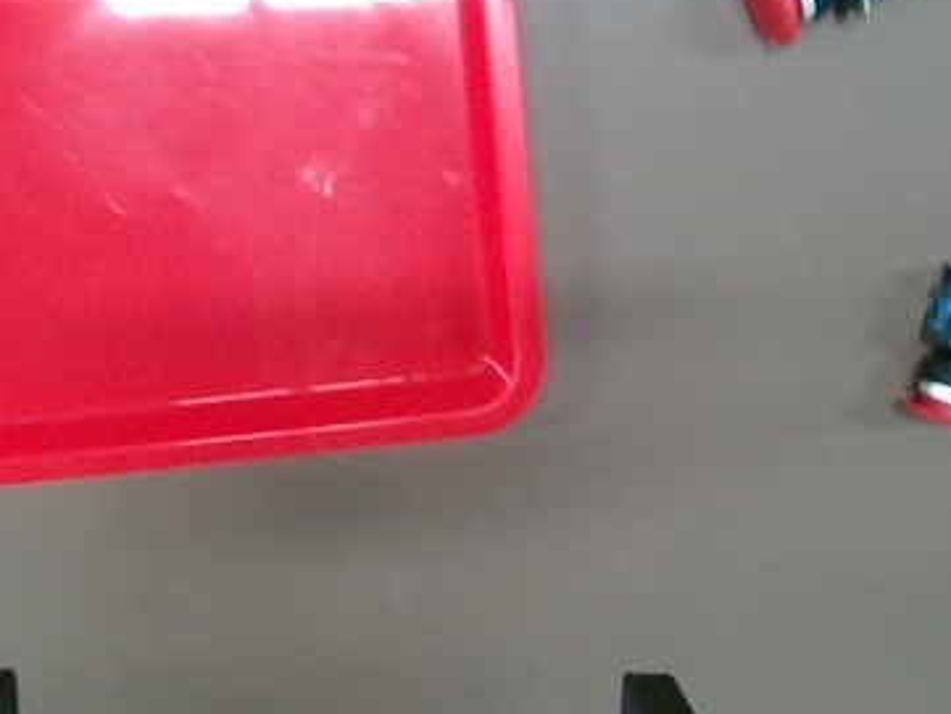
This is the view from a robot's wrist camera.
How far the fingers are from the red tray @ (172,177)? ~370 millimetres
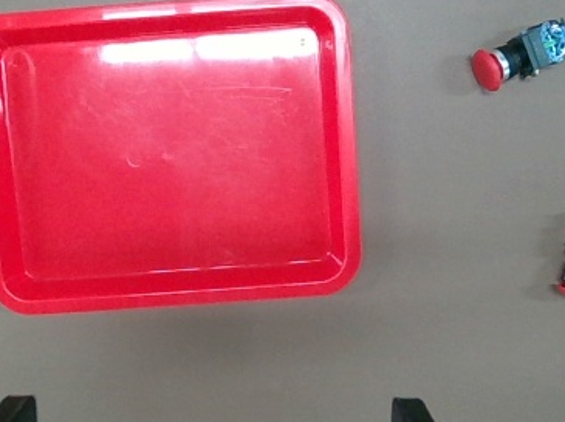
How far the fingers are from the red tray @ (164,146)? ~396 millimetres
